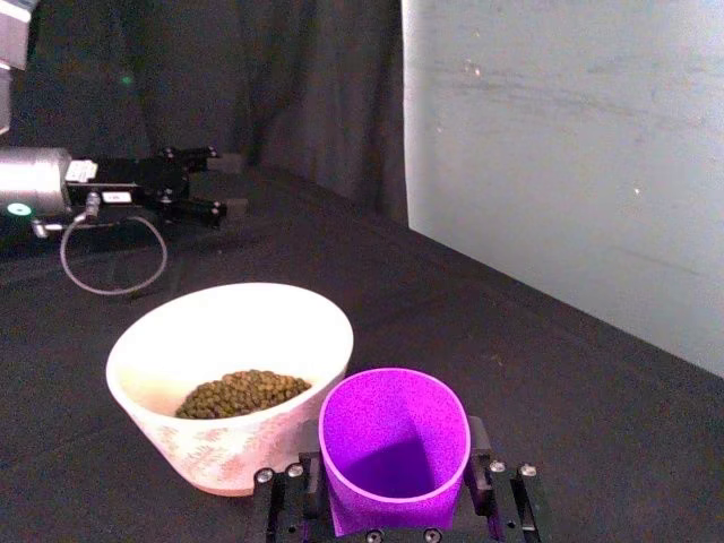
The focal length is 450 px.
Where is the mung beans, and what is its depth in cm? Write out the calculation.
Position in the image: (240, 394)
Edges: (182, 403), (306, 382)
Size in pixels = sqrt((306 - 182)**2 + (403 - 382)**2) = 126 px
True size ~ 8.1 cm
Depth = focal length * true size / size in pixels = 450 * 8.1 / 126 = 28.9 cm
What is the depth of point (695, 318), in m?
0.607
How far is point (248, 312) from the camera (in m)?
0.312
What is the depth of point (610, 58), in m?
0.606
